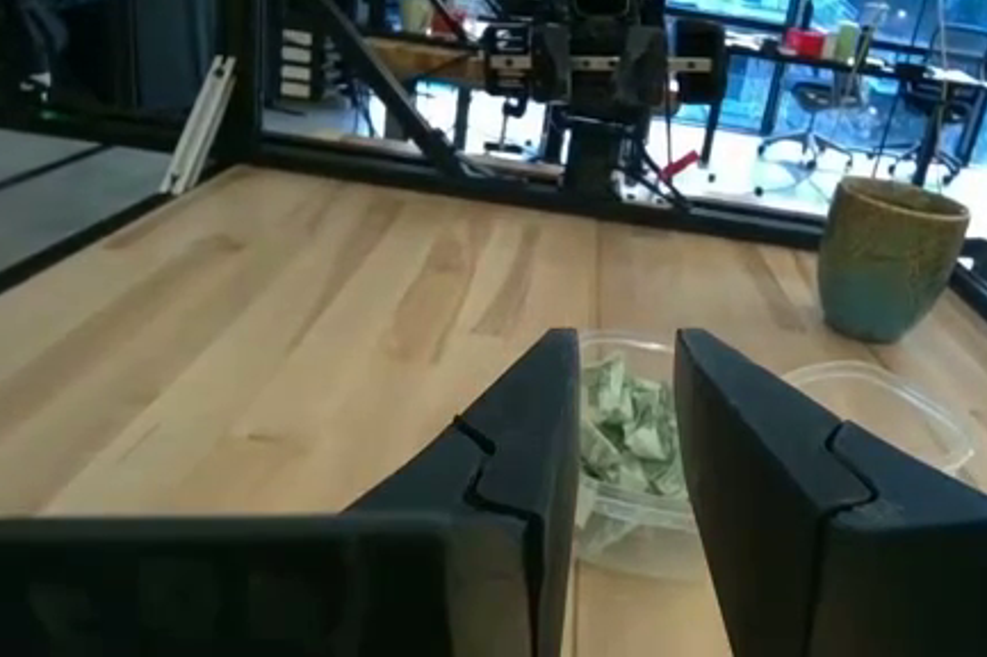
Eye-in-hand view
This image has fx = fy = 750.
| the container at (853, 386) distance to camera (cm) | 50 |
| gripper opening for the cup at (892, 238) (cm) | 9 |
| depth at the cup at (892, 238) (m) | 0.53 |
